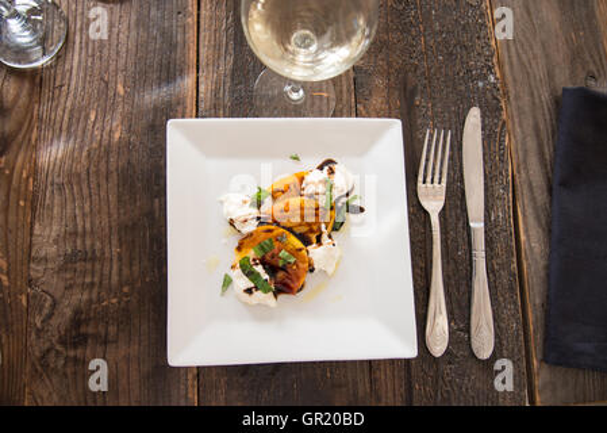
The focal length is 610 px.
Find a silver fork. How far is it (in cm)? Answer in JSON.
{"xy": [434, 209], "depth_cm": 57.7}
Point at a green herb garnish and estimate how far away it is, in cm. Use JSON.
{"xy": [254, 275], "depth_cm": 53.0}
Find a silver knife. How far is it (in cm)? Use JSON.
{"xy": [477, 237], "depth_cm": 57.7}
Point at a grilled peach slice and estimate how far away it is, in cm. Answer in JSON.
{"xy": [273, 257], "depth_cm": 52.9}
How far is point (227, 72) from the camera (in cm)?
59.3
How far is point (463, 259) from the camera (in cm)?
58.4
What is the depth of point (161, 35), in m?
0.597
